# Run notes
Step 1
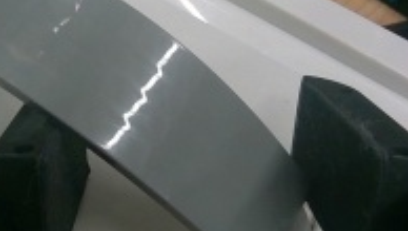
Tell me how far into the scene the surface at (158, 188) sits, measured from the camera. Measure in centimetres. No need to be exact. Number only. 8
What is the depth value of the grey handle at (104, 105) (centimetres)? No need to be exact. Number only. 8
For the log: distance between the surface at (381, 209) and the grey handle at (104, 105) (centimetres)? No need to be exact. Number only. 5
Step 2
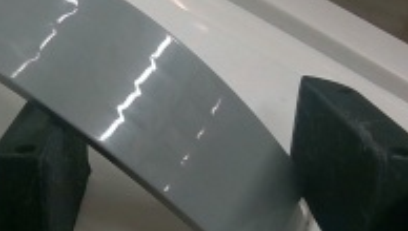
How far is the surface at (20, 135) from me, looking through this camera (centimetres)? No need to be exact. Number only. 7
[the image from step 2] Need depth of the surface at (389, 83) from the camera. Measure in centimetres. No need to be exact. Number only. 19
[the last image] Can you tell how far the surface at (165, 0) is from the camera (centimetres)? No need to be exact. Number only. 20
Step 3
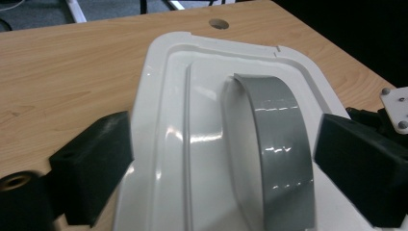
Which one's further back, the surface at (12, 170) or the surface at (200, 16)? surface at (200, 16)
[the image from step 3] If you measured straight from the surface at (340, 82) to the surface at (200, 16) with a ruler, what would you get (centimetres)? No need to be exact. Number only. 35
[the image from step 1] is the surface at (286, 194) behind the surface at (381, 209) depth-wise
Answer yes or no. yes
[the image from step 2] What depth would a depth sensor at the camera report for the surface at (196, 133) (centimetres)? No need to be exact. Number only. 9
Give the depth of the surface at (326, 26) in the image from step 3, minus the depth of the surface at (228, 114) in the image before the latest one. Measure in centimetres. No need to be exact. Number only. 96
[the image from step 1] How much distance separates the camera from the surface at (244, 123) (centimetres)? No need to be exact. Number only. 10
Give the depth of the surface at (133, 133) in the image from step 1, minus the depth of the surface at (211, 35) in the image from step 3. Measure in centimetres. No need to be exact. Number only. -38
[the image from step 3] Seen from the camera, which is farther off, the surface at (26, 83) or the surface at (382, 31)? surface at (382, 31)
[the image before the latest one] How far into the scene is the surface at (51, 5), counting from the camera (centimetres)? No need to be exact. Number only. 9
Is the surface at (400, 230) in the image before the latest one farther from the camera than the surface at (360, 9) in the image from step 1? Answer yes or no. no
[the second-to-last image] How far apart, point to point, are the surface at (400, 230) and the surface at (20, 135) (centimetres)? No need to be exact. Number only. 7
